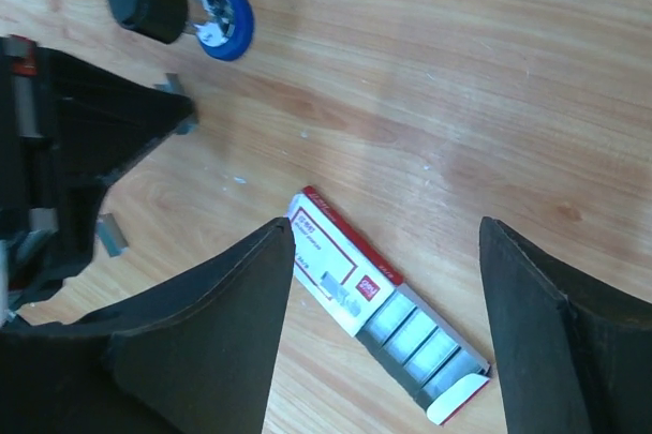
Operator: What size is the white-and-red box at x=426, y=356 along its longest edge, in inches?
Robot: 4.7
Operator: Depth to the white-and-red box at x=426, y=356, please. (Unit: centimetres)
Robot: 21.3
